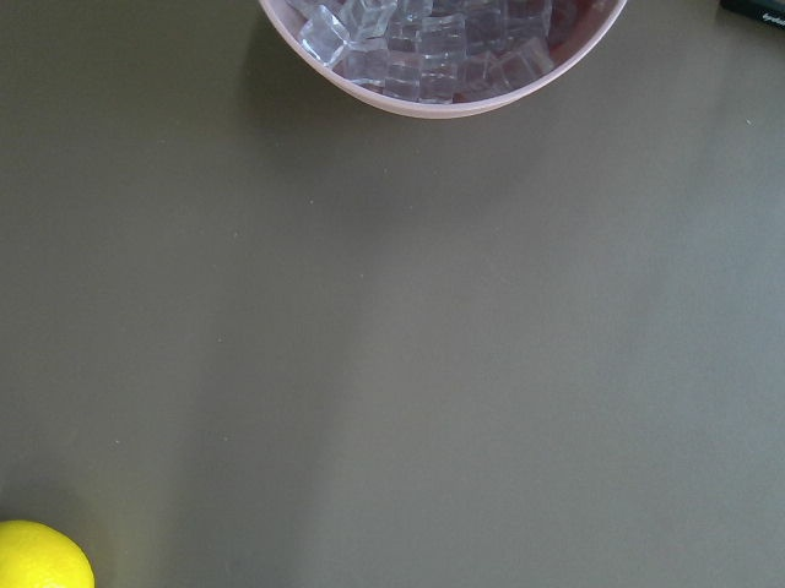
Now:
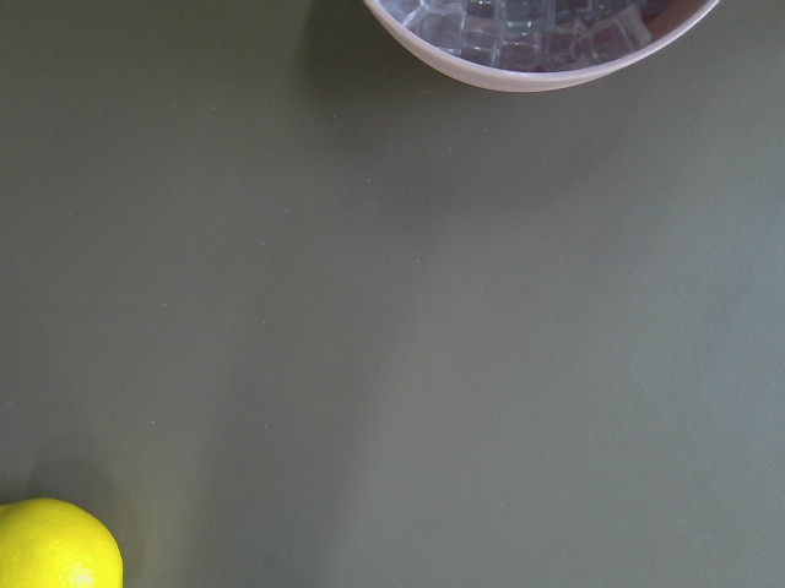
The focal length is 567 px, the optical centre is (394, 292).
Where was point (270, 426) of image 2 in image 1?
[229, 438]
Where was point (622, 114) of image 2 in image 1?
[540, 132]
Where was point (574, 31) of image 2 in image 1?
[485, 61]
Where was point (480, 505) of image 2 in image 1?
[430, 500]
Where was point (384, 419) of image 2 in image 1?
[337, 425]
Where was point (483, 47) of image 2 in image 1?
[406, 79]
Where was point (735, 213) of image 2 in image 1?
[647, 218]
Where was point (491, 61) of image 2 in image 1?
[413, 92]
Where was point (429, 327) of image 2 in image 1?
[375, 337]
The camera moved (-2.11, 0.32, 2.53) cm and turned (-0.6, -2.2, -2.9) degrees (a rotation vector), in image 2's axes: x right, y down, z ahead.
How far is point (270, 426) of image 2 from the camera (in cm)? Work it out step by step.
Match in image 1: (229, 438)
Lens distortion: small
Corrected for the turn = (229, 438) rotated by (0.6, 2.2, 2.9) degrees = (246, 422)
Disparity in x = 246 − 270 = -24 px
Pixels from centre = 246 − 394 = -148 px
Depth = (focal length × move right − pixels from centre × move ahead) ÷ disparity = (567 × (-2.11) − (-148) × 2.53) ÷ (-24) = (-1196.37 − (-374.44)) ÷ (-24) = -821.93 ÷ (-24) = 34.2 cm
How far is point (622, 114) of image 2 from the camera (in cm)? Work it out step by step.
Match in image 1: (540, 132)
Lens distortion: small
Corrected for the turn = (540, 132) rotated by (0.6, 2.2, 2.9) degrees = (572, 132)
Disparity in x = 572 − 622 = -50 px
Pixels from centre = 572 − 394 = 178 px
Depth = (focal length × move right − pixels from centre × move ahead) ÷ disparity = (567 × (-2.11) − 178 × 2.53) ÷ (-50) = (-1196.37 − 450.34) ÷ (-50) = -1646.71 ÷ (-50) = 32.9 cm
